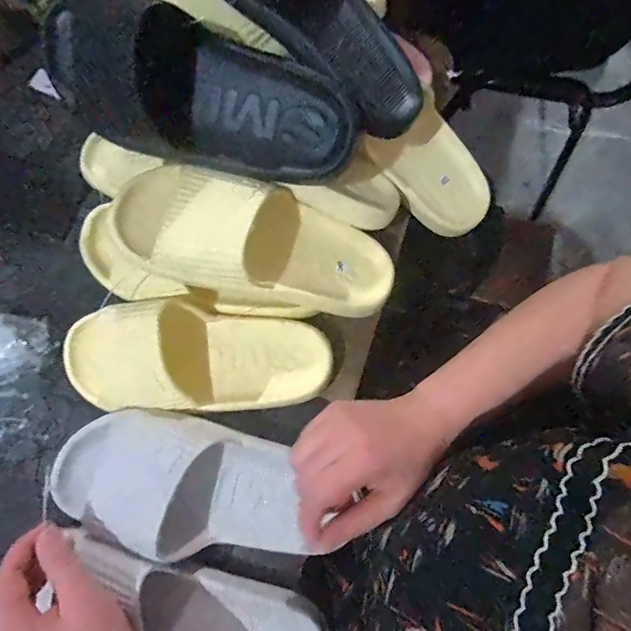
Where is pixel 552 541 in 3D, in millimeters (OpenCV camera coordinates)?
(111, 106, 198)

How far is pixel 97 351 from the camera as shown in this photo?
409 mm

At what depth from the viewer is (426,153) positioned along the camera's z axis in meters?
0.475

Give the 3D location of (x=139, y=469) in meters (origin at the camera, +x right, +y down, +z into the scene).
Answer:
(-0.139, 0.122, 0.343)

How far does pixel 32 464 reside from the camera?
0.410m

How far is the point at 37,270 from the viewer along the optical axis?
0.468 m

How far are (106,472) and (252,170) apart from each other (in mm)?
277

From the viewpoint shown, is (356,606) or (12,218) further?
(12,218)

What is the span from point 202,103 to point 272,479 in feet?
1.068

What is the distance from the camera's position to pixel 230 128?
1.209ft

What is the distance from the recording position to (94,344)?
1.344 ft

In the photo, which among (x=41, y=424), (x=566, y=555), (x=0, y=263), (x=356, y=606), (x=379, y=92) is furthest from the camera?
(x=0, y=263)

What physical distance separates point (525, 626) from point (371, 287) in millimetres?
290

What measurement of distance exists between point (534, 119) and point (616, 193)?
379mm

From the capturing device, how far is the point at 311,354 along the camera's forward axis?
423 millimetres

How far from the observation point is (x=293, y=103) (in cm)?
35.8

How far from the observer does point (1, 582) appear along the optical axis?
289 mm

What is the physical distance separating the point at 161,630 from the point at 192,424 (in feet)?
0.519

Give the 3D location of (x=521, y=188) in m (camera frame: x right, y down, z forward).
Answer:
(0.620, -0.380, 1.319)

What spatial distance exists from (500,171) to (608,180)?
339mm

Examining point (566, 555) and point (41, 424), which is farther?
point (41, 424)

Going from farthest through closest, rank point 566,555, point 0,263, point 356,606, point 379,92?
point 0,263 → point 379,92 → point 356,606 → point 566,555

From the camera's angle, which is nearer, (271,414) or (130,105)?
(130,105)
